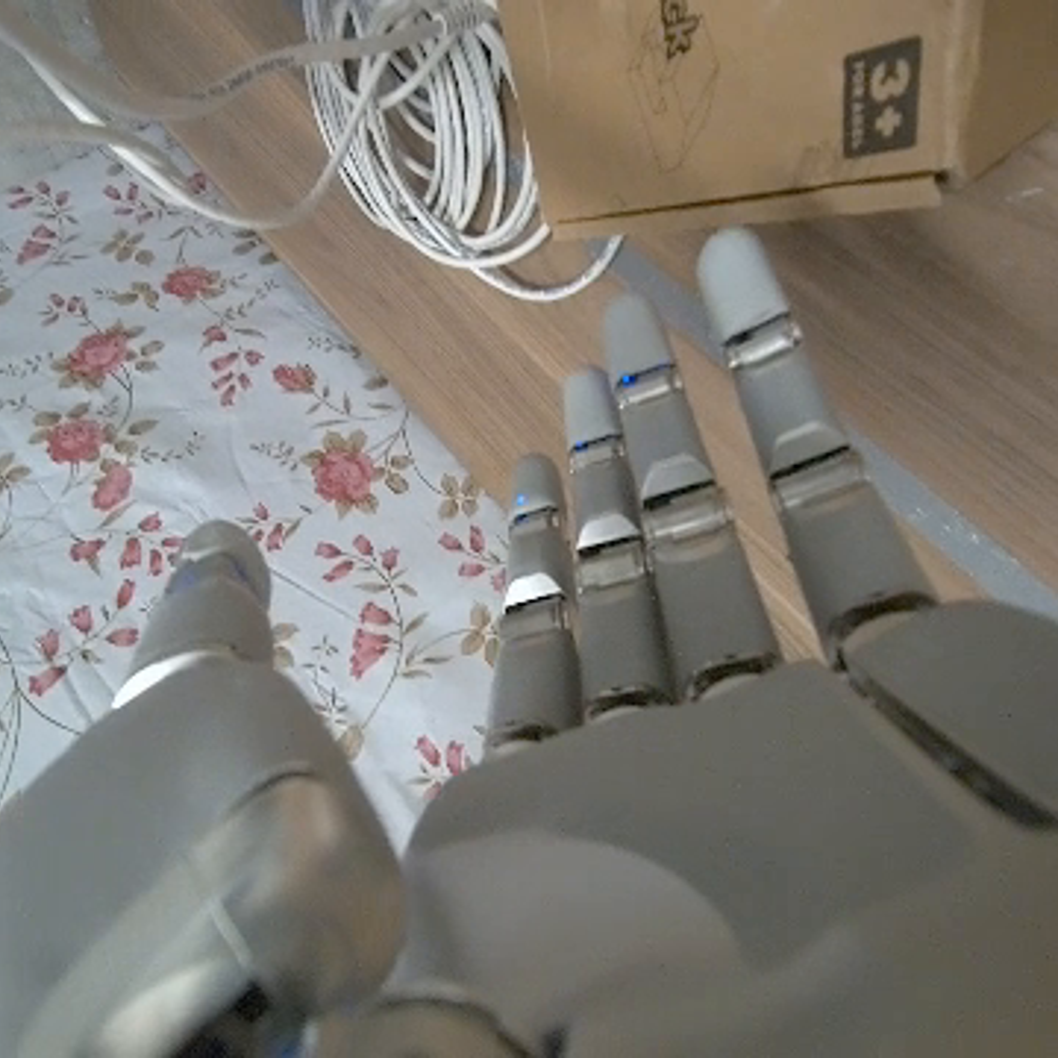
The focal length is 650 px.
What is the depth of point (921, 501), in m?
0.270
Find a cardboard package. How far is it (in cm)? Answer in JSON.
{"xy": [718, 113], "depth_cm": 18.5}
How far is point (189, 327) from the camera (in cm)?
65.9
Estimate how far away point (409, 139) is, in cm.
41.0
